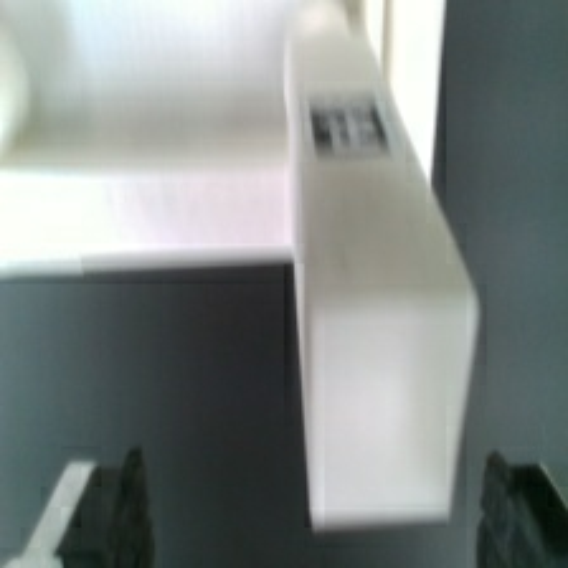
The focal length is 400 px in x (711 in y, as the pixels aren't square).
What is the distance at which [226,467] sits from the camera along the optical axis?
0.31 meters

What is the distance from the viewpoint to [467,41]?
204mm

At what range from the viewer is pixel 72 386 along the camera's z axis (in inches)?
11.08

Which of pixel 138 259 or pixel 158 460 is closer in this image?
pixel 138 259

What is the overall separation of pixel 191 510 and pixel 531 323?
258 mm

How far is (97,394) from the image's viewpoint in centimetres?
28.3

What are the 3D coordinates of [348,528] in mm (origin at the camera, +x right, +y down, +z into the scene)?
(49, 114, 327)

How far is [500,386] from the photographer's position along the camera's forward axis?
277 mm

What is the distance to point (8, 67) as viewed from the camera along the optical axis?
0.20 meters

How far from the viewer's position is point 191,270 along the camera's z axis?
250mm

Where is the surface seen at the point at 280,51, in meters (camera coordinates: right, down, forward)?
(-0.004, -0.065, 0.202)

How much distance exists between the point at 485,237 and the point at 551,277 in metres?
0.05

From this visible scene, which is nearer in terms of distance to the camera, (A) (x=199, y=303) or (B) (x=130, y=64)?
(B) (x=130, y=64)

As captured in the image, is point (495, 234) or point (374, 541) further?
point (374, 541)

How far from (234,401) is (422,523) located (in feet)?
0.54

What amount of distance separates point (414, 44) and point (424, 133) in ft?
0.08

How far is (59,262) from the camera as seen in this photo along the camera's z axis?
24.9 cm
